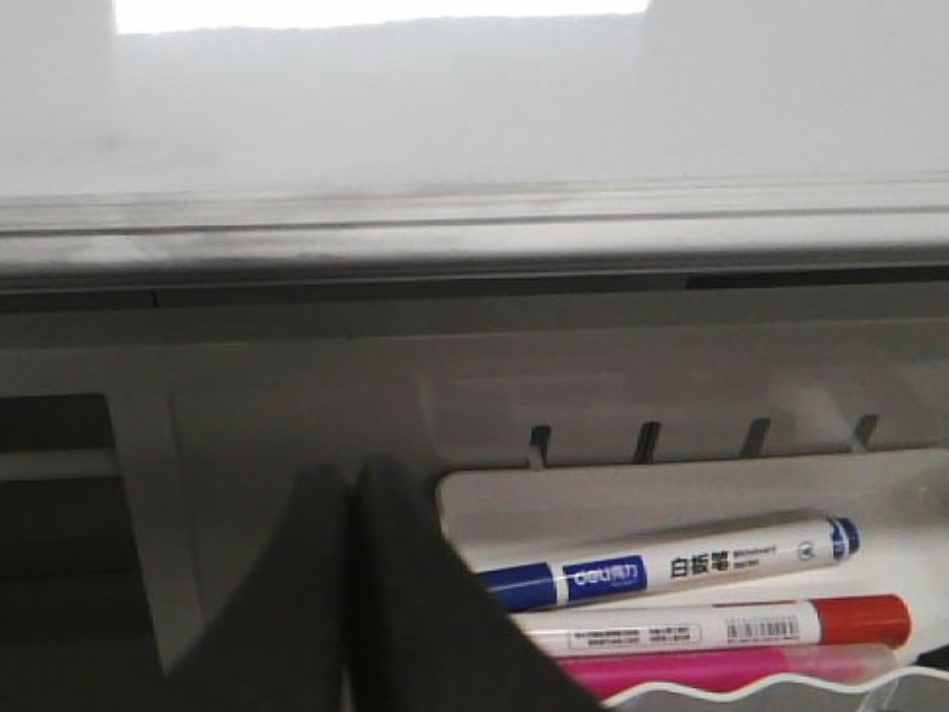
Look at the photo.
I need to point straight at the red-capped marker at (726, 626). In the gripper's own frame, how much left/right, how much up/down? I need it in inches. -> Go 4.8 inches to the right and 5.8 inches down.
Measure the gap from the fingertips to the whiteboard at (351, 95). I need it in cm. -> I'd put it at 17.1 centimetres.
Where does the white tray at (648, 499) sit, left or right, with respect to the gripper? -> Hmm, right.
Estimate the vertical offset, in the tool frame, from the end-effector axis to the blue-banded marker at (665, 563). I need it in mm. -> It's 138 millimetres down in the gripper's frame.
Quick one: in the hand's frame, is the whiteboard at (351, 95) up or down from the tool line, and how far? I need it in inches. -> In the gripper frame, the vertical correction needed to align with the whiteboard at (351, 95) is 0.9 inches up.
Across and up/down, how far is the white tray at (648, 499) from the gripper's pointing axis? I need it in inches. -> The in-plane displacement from the gripper axis to the white tray at (648, 499) amounts to 4.4 inches to the right and 5.3 inches down.
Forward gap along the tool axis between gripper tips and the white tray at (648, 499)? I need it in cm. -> About 20.8 centimetres, forward only.
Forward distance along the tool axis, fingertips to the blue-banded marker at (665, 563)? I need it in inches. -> Roughly 6.8 inches.
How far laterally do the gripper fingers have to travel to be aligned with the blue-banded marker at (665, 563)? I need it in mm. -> Should be 107 millimetres to the right.
